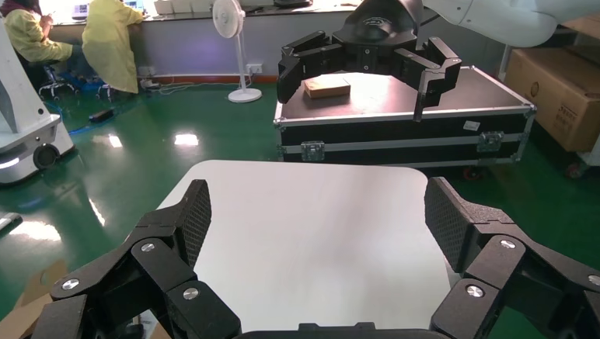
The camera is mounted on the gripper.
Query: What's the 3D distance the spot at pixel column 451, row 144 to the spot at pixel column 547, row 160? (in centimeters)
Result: Around 94.7 centimeters, point to point.
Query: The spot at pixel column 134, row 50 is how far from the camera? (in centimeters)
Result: 345.6 centimeters or so.
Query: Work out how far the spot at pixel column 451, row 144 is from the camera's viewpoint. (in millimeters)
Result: Depth: 1779 millimeters.
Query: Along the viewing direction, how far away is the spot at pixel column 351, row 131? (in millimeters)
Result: The depth is 1755 millimeters.
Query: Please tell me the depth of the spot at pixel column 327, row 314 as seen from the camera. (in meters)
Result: Around 0.598 meters.
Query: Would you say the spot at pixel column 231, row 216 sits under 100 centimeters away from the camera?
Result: yep
